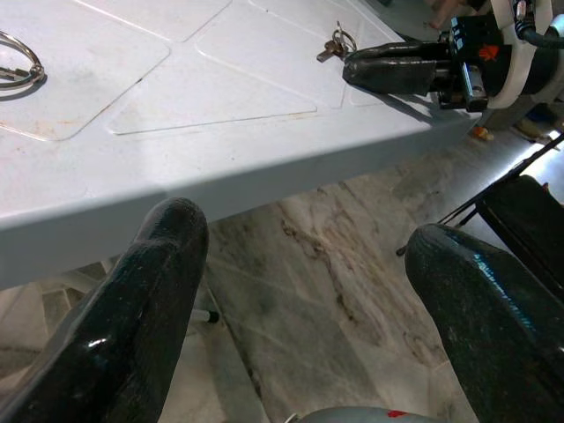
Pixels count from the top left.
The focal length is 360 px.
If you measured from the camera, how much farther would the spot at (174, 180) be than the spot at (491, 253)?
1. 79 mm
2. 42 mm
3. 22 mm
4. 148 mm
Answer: 1. 79 mm
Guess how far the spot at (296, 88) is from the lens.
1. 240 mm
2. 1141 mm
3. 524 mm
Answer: 1. 240 mm
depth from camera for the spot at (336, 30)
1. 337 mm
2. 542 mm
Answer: 1. 337 mm
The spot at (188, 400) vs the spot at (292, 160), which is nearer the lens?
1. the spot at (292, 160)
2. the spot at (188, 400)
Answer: 1. the spot at (292, 160)
